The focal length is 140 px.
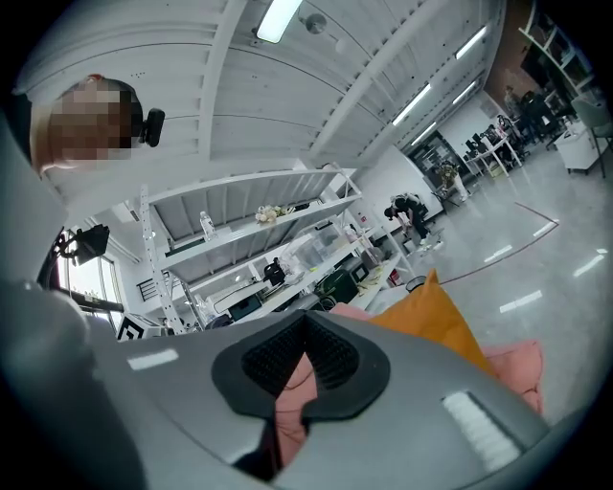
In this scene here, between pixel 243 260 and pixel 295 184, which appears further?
pixel 295 184

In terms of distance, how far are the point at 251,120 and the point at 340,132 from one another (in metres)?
1.82

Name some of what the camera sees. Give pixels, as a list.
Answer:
- cushion [432, 325]

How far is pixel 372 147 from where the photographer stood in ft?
11.16

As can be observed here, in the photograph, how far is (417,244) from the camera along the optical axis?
9.391ft

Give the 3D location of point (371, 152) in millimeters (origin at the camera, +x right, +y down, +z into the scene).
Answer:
(1779, -2407, 3508)

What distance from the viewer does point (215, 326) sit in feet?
1.80

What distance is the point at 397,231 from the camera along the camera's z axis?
4316 mm

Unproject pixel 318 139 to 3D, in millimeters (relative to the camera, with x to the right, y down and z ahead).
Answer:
(200, -1805, 2320)

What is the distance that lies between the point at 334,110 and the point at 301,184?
1621 millimetres

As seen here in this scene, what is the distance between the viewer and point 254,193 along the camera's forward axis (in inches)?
48.52

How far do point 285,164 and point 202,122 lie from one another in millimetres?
1387

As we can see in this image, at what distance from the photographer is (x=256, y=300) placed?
65.2cm

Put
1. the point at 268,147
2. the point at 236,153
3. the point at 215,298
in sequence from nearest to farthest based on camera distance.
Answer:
the point at 215,298 < the point at 236,153 < the point at 268,147

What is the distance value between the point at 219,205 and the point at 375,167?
4928mm

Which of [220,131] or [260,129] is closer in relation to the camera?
[220,131]

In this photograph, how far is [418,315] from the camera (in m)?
0.27

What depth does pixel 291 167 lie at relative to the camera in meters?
2.35
